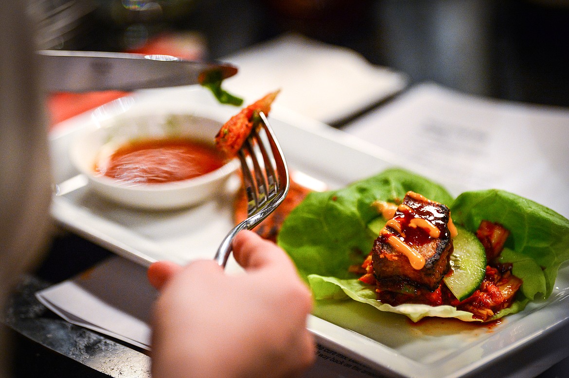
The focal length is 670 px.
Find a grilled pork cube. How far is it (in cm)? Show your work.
Pixel: (414, 247)
Endpoints: (395, 291), (432, 200)
Size in pixels = sqrt((432 - 395)**2 + (291 - 200)**2) = 98 px
Physical size ~ 4.6 cm
Depth = focal length * physical size / size in pixels = 670 * 4.6 / 98 = 31.4 cm
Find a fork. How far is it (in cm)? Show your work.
Pixel: (258, 182)
Endpoints: (224, 266), (265, 115)
Size in pixels = sqrt((265 - 224)**2 + (266 - 115)**2) = 156 px
Physical size ~ 8.1 cm
Depth = focal length * physical size / size in pixels = 670 * 8.1 / 156 = 34.8 cm
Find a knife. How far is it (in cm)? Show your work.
Pixel: (121, 70)
Endpoints: (43, 70), (235, 72)
Size in pixels = sqrt((235 - 43)**2 + (72 - 70)**2) = 192 px
Physical size ~ 10.3 cm
Depth = focal length * physical size / size in pixels = 670 * 10.3 / 192 = 35.9 cm
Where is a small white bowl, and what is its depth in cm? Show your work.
Pixel: (150, 129)
Endpoints: (70, 147), (235, 170)
Size in pixels = sqrt((235 - 70)**2 + (170 - 147)**2) = 167 px
Physical size ~ 10.2 cm
Depth = focal length * physical size / size in pixels = 670 * 10.2 / 167 = 40.9 cm
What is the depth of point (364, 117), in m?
0.562
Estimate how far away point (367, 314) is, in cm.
32.4
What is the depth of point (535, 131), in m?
0.527
